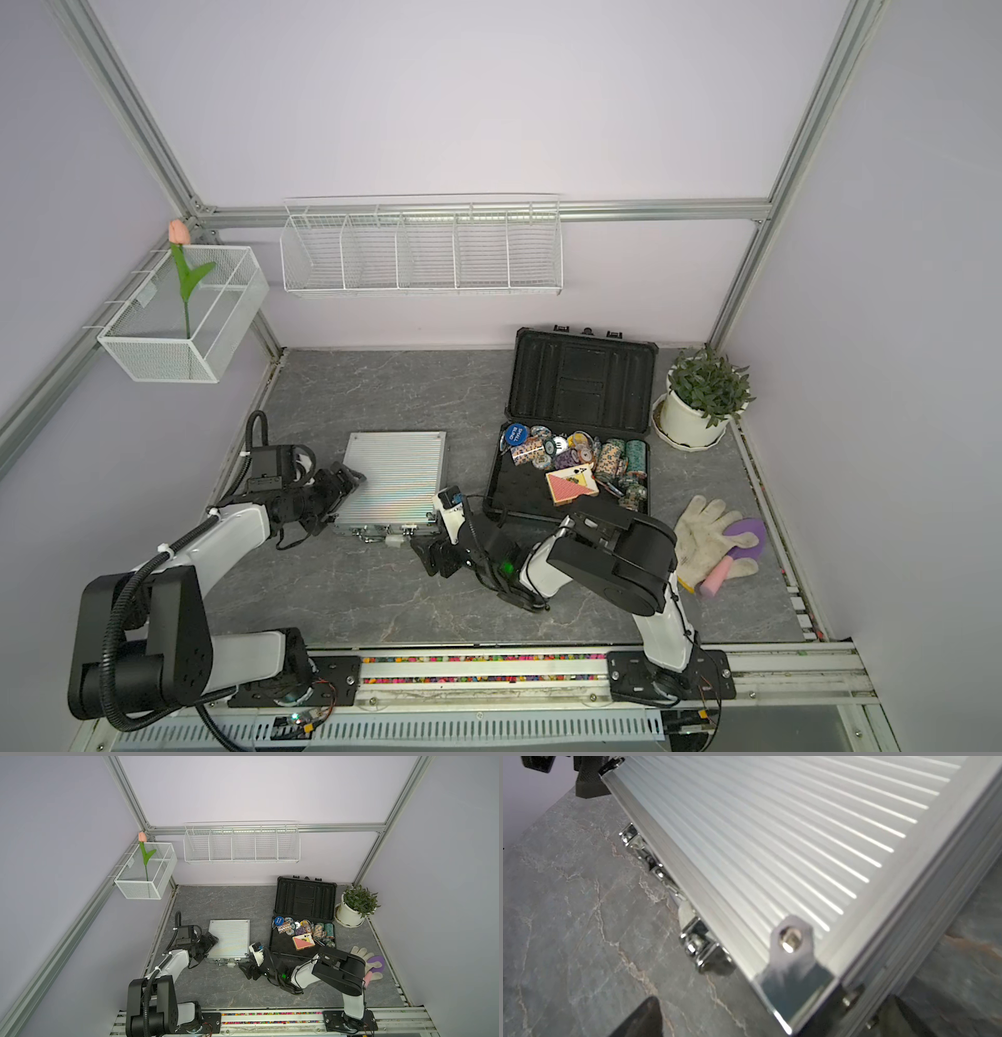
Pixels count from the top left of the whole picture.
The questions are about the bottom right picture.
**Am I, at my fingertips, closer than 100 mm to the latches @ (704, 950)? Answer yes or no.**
Yes.

